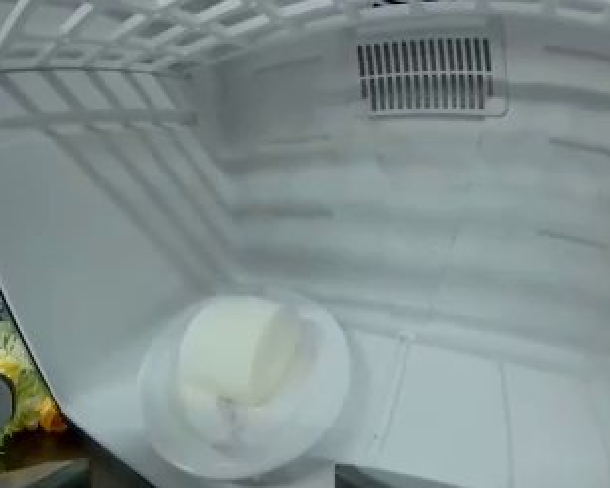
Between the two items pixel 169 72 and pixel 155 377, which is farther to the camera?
pixel 169 72

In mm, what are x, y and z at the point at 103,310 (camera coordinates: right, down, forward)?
(-132, 39, 165)

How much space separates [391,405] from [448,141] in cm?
17.3

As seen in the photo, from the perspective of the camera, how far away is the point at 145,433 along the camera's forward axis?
11.7 cm

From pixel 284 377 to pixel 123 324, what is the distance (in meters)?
0.122

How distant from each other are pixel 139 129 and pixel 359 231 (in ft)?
0.590

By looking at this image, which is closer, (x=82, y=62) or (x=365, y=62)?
(x=82, y=62)

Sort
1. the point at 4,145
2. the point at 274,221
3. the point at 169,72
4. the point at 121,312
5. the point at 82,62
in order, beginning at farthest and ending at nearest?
the point at 274,221 → the point at 169,72 → the point at 121,312 → the point at 82,62 → the point at 4,145

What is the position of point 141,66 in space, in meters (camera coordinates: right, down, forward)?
(-0.102, -0.130, 0.182)

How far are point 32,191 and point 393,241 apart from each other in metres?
0.243

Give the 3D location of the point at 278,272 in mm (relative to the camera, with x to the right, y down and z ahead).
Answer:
(-25, 26, 285)

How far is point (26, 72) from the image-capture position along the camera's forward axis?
117 millimetres

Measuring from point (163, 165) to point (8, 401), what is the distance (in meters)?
0.191

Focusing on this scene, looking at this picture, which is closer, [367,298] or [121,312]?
[121,312]

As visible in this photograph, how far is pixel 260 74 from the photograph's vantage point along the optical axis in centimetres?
24.2

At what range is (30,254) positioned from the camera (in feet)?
0.400

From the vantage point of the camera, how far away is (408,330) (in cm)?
22.3

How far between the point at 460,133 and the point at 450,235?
0.225ft

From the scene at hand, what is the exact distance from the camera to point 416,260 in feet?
0.774

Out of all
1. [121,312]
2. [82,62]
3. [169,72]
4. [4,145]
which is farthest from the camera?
[169,72]

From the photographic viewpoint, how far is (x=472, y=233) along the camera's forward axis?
0.713 ft

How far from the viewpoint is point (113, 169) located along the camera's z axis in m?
0.174

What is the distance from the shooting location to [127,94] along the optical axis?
0.182 metres
